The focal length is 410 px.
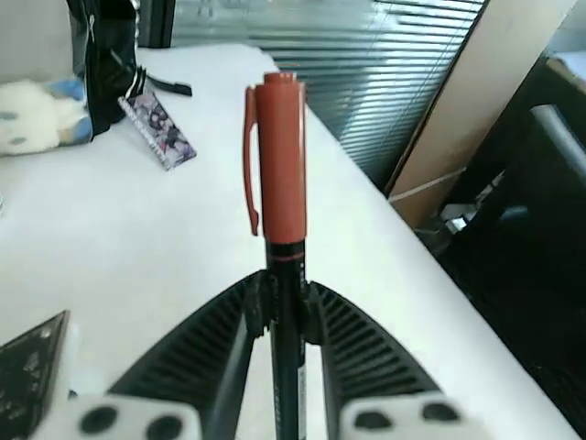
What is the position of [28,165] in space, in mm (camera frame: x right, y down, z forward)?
(-301, -61, 458)

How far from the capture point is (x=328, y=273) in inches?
19.88

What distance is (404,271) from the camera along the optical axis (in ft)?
1.80

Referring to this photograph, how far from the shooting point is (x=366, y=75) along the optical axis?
1.09 metres

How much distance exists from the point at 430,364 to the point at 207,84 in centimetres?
52.2

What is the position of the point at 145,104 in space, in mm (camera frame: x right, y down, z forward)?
(-201, -148, 532)

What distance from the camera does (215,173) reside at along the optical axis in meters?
0.55

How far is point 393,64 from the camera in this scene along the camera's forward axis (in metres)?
1.11

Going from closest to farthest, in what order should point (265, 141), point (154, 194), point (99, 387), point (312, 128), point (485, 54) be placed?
1. point (265, 141)
2. point (99, 387)
3. point (154, 194)
4. point (312, 128)
5. point (485, 54)

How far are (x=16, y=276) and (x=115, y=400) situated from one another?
377 millimetres

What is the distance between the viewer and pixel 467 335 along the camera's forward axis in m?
0.52

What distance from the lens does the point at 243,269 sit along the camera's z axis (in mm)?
467

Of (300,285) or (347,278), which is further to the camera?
(347,278)

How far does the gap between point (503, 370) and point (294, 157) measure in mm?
494

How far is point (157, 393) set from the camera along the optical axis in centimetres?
8.1

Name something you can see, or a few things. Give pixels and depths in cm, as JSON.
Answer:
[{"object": "card", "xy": [157, 128], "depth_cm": 53.0}, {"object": "soft toy", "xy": [37, 110], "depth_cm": 42.5}, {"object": "bag", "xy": [100, 55], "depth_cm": 44.9}]

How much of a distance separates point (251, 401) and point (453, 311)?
0.29m

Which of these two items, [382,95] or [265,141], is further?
[382,95]
